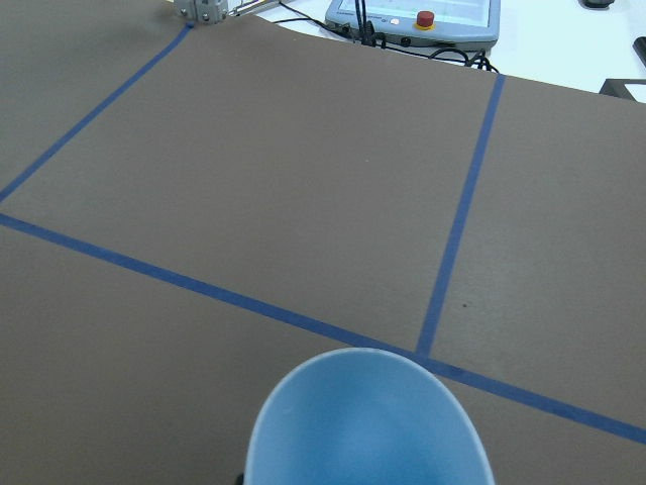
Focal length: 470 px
[INFO] distance between the surface at column 471, row 49 and the surface at column 350, row 35: 20.4 cm
[INFO] the surface at column 578, row 136 distance to camera: 48.3 cm
[INFO] the surface at column 227, row 99/the surface at column 471, row 49 closer to camera: The surface at column 227, row 99
[INFO] line length the surface at column 293, row 393 to the surface at column 393, row 20: 77.1 cm
[INFO] estimated depth of the surface at column 350, row 35: 79.5 cm
[INFO] viewer distance to the surface at column 293, row 393: 16.8 cm
[INFO] camera-to-surface at column 314, row 447 distance: 17.2 cm
[INFO] 3D distance between the surface at column 227, row 99 and the surface at column 578, row 136: 37.8 cm
